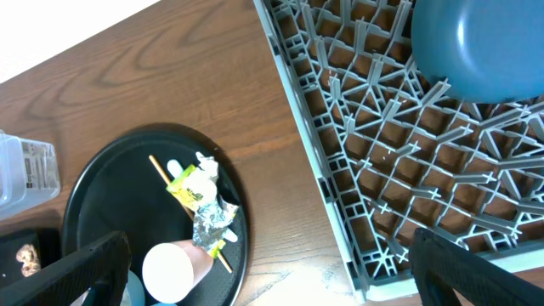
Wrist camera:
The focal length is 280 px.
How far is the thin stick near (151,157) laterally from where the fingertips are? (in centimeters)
20.8 centimeters to the left
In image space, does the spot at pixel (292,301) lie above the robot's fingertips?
no
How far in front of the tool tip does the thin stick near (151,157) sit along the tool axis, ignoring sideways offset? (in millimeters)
359 millimeters
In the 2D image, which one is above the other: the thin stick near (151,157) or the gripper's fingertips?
the thin stick near (151,157)
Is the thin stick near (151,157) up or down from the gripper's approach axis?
down
